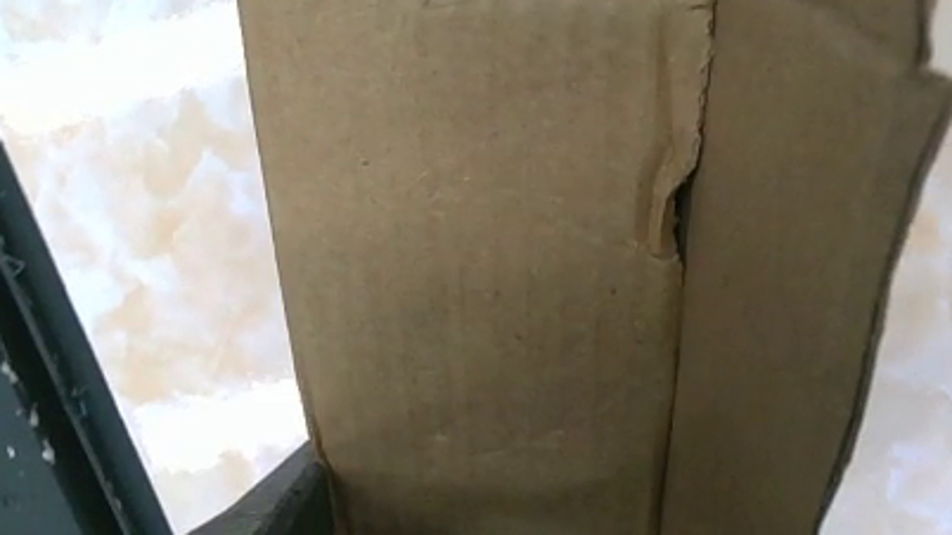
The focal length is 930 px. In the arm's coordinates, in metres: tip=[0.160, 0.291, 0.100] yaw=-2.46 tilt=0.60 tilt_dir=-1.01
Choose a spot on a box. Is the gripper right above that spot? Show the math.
Box: at (581, 434)
Going straight down, the gripper lands at: (497, 460)
Error right in the image ≈ 0.007 m
Error up in the image ≈ 0.019 m
Image right, in the arm's axes = (cos(yaw), sin(yaw)) = (cos(-2.46), sin(-2.46)) = (-0.777, -0.630)
Image up, in the arm's axes = (-sin(yaw), cos(yaw)) = (0.630, -0.777)
Move = error right · image right + error up · image up = 0.007 · (-0.777, -0.630) + 0.019 · (0.630, -0.777) = (0.007, -0.019) m
Goal = tip + move = (0.160, 0.291) + (0.007, -0.019) = (0.167, 0.272) m
Distance to move = √(0.007² + (-0.019)²) = 0.02025 m
Lined up (within 0.02 m)? 0.02025 ≥ 0.02, so no
